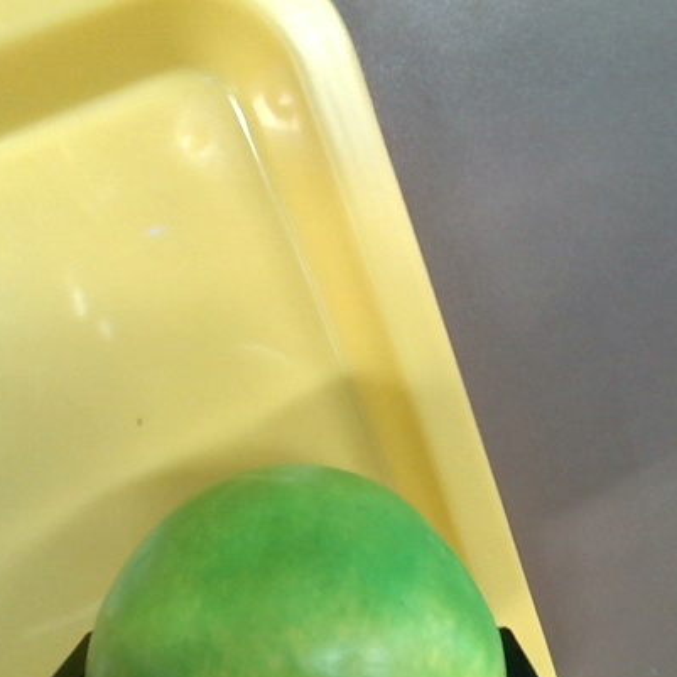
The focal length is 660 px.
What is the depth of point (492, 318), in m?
0.193
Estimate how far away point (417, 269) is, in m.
0.149
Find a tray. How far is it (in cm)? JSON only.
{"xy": [112, 274], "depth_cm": 15.9}
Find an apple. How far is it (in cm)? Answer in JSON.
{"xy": [296, 654], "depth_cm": 10.4}
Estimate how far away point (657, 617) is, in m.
0.246
